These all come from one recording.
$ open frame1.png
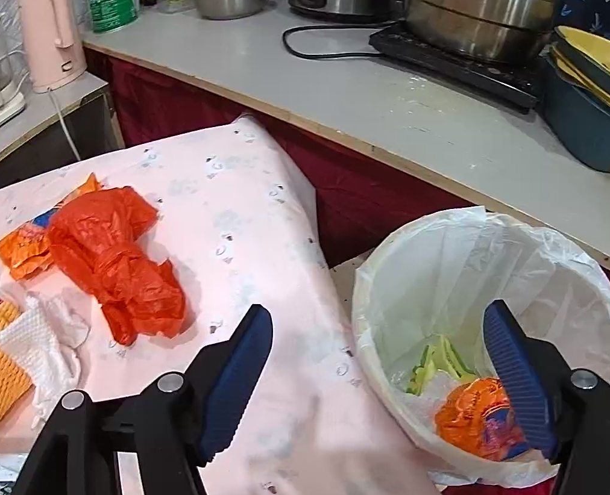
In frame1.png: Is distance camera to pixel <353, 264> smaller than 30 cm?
No
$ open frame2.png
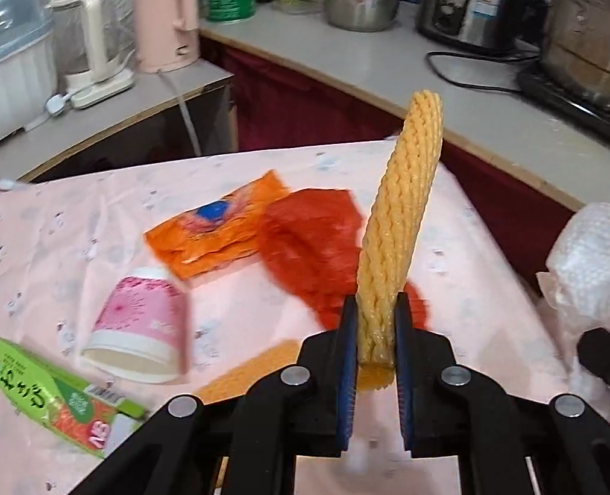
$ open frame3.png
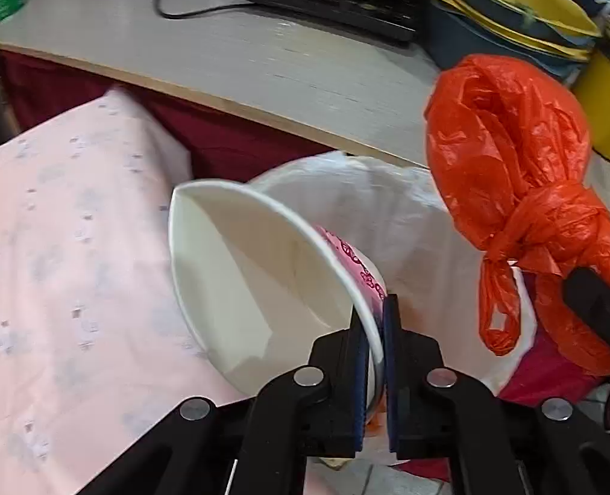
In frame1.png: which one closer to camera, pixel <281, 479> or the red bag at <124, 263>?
pixel <281, 479>
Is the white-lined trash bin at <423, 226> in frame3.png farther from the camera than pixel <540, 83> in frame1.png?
No
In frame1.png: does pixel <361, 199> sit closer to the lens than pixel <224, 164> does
No
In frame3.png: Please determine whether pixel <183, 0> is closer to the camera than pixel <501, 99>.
No
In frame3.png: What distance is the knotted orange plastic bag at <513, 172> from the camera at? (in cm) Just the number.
13.6
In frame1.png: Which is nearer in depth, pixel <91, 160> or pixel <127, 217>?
pixel <127, 217>
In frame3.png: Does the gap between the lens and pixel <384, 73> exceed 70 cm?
No
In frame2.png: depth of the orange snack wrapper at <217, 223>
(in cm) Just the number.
35.0
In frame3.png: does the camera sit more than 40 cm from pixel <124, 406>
No
